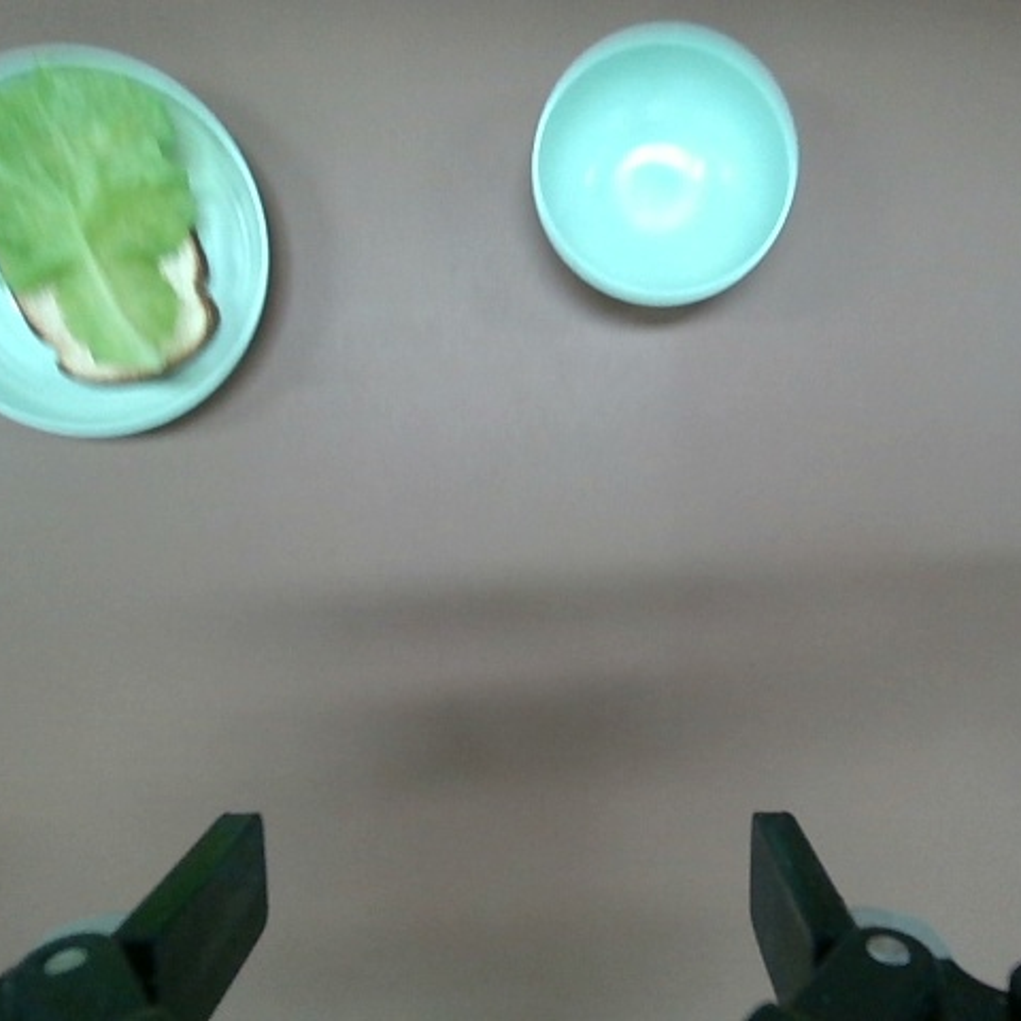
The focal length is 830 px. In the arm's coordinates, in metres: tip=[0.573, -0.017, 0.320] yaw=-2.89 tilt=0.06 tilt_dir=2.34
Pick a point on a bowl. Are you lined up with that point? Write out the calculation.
Bowl: pixel (666, 158)
Where the gripper would land: (529, 550)
Offset right in the picture: about 0.082 m
Offset up in the picture: about 0.220 m
Picture right, in the arm's axes = (cos(yaw), sin(yaw)) = (cos(-2.89), sin(-2.89)) = (-0.969, -0.249)
Picture up, in the arm's axes = (-sin(yaw), cos(yaw)) = (0.249, -0.969)
Move = offset right * picture right + offset up * picture up = 0.082 * (-0.969, -0.249) + 0.220 * (0.249, -0.969) = (-0.025, -0.234) m
Goal = tip + move = (0.573, -0.017) + (-0.025, -0.234) = (0.548, -0.251) m
Distance to move = sqrt((-0.025)^2 + (-0.234)^2) = 0.235 m
Lined up (within 0.02 m)? 0.235 >= 0.02, so no
